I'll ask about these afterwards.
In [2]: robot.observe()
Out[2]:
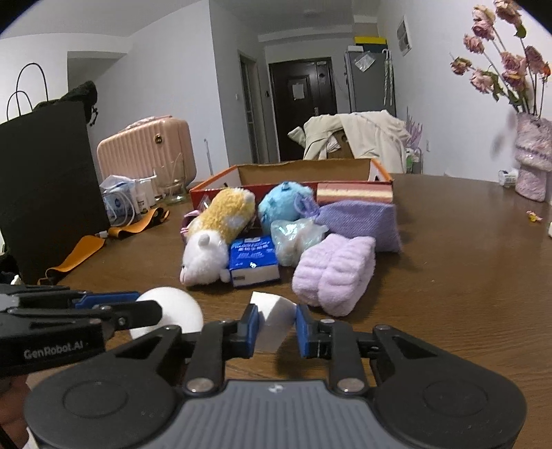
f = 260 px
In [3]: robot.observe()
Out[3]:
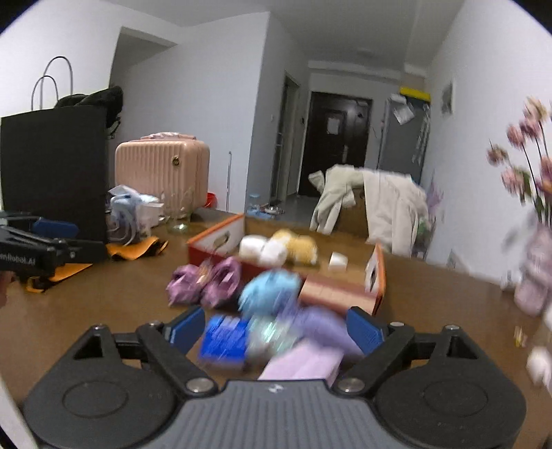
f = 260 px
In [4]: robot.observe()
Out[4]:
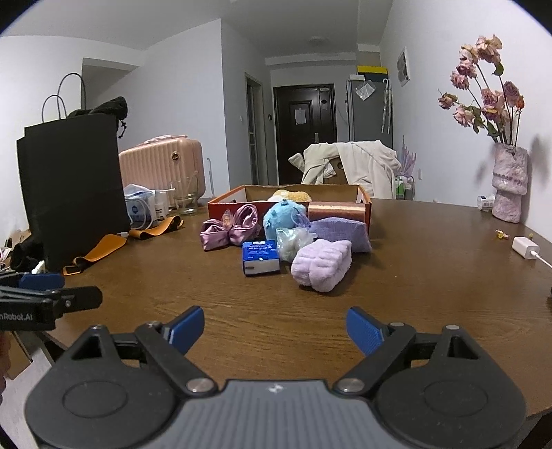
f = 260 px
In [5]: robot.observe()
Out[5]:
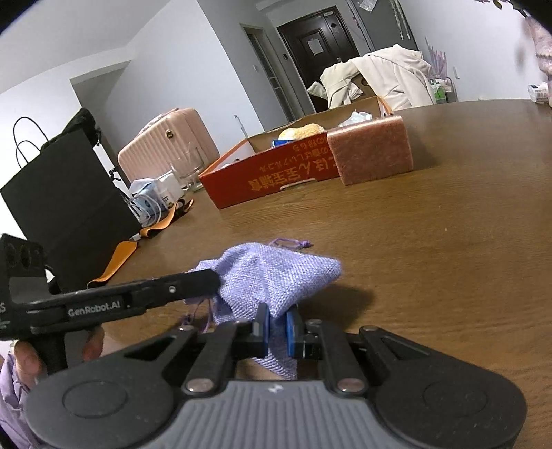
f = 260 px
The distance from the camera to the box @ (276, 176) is 0.378 meters.
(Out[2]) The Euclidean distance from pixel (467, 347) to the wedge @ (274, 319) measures 0.164 meters.
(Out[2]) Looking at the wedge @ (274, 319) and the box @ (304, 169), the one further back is the box.
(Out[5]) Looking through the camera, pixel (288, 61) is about 3.658 meters away.
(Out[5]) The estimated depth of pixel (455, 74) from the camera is 1.143 meters.
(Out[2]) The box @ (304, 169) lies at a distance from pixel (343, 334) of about 0.533 meters.
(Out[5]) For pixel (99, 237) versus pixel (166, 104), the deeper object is pixel (166, 104).
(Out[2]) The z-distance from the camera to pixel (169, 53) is 2.246 meters.
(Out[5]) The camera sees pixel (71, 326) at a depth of 0.108 meters.
